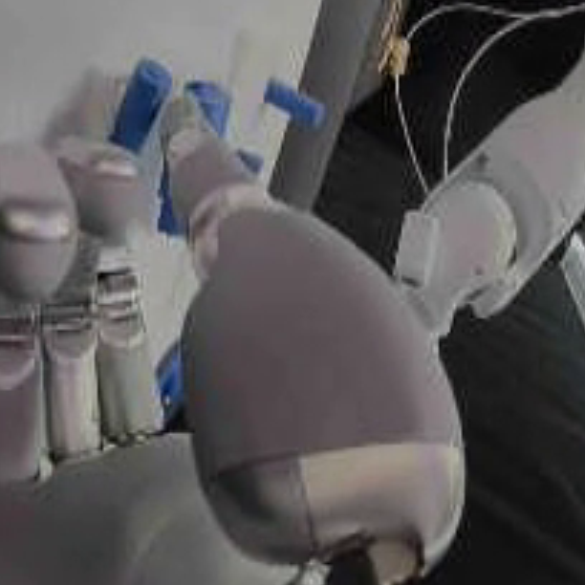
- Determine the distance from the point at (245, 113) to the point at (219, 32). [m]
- 0.07 m
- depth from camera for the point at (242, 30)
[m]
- 0.20 m
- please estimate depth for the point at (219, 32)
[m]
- 0.18 m
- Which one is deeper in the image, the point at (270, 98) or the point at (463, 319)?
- the point at (463, 319)
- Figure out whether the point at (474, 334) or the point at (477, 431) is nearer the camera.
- the point at (477, 431)
